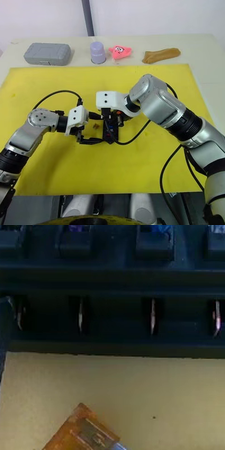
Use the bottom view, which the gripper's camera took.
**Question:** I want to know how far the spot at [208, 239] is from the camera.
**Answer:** ~9.2 cm

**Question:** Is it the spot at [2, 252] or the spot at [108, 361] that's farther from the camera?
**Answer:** The spot at [108, 361]

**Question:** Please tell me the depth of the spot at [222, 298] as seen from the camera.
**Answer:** ~9.9 cm

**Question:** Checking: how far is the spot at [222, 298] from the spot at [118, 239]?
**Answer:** ~2.7 cm

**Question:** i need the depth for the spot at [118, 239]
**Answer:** ~9.7 cm

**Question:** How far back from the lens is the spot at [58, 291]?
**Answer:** ~10.0 cm

